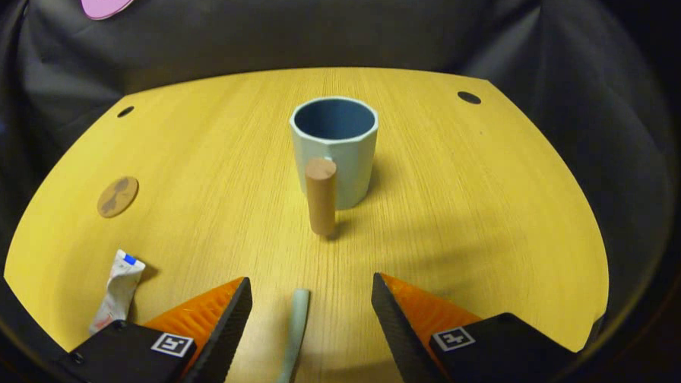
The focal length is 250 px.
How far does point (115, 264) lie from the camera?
0.166 metres

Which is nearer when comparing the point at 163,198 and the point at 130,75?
the point at 163,198

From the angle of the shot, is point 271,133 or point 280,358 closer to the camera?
point 280,358

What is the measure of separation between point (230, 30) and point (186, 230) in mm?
512

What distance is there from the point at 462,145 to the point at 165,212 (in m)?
0.427

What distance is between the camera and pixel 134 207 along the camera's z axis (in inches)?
9.70

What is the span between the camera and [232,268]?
21.1 cm

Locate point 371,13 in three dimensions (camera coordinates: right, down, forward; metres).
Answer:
(0.087, -0.445, 0.401)

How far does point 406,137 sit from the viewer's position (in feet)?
1.104

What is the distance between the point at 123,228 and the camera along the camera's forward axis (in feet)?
0.735

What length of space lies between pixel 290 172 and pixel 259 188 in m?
0.045

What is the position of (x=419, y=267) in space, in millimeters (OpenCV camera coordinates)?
(77, 82, 216)

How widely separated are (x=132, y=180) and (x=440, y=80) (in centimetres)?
66.5

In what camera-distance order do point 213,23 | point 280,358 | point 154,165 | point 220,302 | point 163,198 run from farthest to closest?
point 213,23
point 154,165
point 163,198
point 280,358
point 220,302

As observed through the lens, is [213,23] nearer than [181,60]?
Yes

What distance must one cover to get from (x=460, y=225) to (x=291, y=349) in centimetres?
21.6

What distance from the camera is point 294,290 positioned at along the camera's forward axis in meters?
0.199

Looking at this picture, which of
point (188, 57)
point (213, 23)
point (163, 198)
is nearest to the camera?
point (163, 198)

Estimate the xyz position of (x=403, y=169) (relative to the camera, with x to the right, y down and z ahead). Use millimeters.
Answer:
(79, -31, 296)

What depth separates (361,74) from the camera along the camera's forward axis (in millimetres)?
494

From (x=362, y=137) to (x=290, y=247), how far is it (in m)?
0.136

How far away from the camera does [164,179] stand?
0.283 metres

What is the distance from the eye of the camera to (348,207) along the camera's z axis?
25.7 cm
